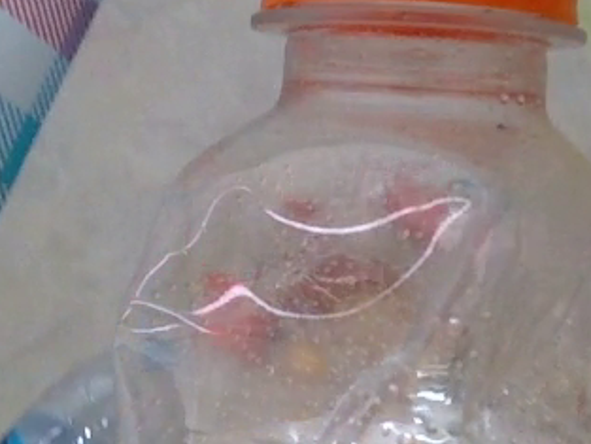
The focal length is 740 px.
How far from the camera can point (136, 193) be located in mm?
704

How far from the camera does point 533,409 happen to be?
0.063 meters

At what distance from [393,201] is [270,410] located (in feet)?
0.071

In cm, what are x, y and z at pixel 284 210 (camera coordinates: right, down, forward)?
(-0.1, -0.1, 7.2)

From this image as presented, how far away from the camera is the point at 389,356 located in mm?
63

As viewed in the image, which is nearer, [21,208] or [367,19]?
[367,19]

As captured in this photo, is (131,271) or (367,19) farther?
(131,271)

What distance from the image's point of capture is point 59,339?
672 mm

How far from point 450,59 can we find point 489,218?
1.6 cm

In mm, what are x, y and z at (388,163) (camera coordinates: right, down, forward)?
(9, -5, 70)

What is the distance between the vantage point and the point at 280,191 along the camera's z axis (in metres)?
0.073

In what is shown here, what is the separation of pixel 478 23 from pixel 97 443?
529 mm

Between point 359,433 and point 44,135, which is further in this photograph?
point 44,135

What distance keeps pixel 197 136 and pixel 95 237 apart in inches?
5.24

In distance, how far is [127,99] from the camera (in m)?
0.781

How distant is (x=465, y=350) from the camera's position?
63mm

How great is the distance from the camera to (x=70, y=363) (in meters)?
0.649

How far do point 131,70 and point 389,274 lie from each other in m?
0.773

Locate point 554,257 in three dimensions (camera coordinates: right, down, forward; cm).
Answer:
(2.5, 0.3, 6.8)

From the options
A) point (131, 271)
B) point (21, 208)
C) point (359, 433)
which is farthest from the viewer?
point (21, 208)

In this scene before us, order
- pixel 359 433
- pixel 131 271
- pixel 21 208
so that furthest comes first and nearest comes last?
pixel 21 208, pixel 131 271, pixel 359 433

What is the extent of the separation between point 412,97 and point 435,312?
22 mm

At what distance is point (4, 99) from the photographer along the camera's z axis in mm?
885
